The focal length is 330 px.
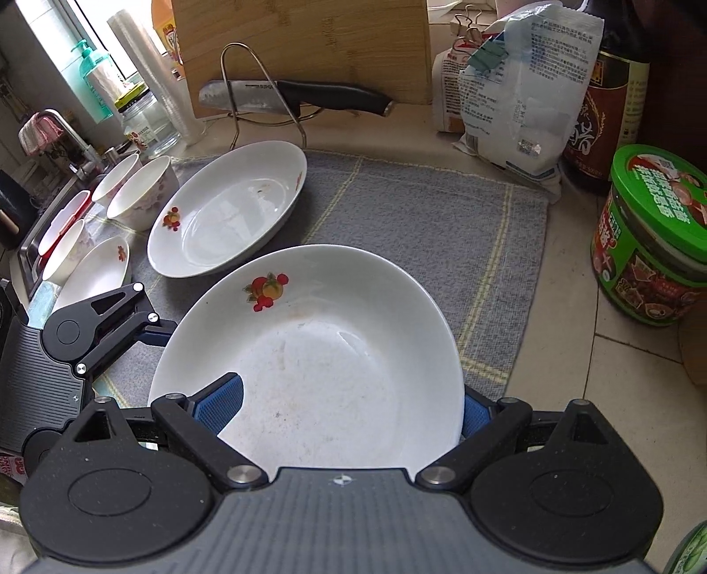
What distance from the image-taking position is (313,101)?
0.913 ft

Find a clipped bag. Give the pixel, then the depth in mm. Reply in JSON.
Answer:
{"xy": [522, 88], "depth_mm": 176}

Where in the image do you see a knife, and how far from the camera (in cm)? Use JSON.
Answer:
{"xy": [292, 95], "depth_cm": 28.6}

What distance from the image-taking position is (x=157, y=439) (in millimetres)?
79

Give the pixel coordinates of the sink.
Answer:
(27, 247)

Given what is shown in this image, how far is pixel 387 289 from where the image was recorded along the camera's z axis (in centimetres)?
15.1

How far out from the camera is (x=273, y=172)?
1.034 ft

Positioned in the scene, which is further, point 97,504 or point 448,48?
point 448,48

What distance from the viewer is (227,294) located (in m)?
0.184

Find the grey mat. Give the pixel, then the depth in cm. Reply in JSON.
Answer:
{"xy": [420, 221], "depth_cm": 24.2}

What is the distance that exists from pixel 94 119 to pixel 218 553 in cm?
115.9

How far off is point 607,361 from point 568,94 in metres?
0.176

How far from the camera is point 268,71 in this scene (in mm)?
291

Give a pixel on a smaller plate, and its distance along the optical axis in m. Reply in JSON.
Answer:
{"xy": [95, 274], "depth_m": 0.346}

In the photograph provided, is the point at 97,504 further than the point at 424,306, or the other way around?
the point at 424,306

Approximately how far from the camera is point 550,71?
148mm

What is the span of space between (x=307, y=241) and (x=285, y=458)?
172mm

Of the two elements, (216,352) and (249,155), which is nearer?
(216,352)

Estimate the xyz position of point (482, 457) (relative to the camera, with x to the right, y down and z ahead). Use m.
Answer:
(0.031, 0.034, 0.062)

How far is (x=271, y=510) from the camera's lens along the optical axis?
0.157ft

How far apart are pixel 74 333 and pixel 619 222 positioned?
0.335m

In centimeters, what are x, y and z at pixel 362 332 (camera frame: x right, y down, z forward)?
(1.0, 1.4, 16.3)
